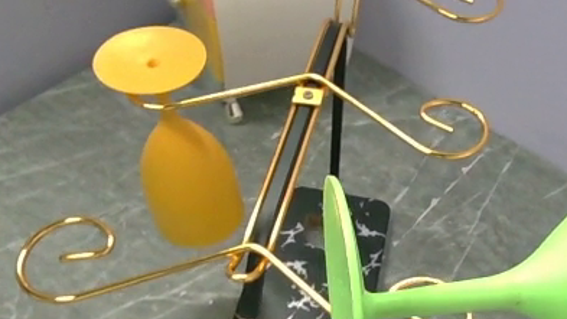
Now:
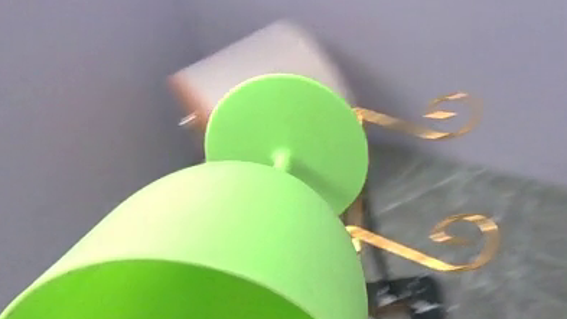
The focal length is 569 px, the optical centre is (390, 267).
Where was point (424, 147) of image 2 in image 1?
[414, 75]
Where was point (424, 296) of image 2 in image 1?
[370, 221]
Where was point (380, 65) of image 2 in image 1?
out of view
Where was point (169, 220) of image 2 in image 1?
moved
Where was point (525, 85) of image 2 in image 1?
[546, 31]
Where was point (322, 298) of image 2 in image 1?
moved
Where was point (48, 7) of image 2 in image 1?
out of view
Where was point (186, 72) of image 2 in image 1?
out of view
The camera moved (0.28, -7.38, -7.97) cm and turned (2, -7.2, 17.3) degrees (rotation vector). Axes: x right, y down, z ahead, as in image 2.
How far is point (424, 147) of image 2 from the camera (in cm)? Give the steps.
Match in image 1: (414, 75)
Lens distortion: small
Corrected for the turn = (414, 75) rotated by (-2, 7.2, -17.3) degrees = (429, 86)
Disparity in y = 86 - 147 = -61 px
Pixels from centre = 86 - 267 = -181 px
Depth = (focal length * move down - pixels from centre * move ahead) / disparity = (569 * (-7.38) - (-181) * (-7.97)) / (-61) = (-4199.22 - 1442.57) / (-61) = -5641.79 / (-61) = 92.5 cm
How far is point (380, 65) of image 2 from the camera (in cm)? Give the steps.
Match in image 1: out of view, so can't triangulate
Depth ~ 81.7 cm
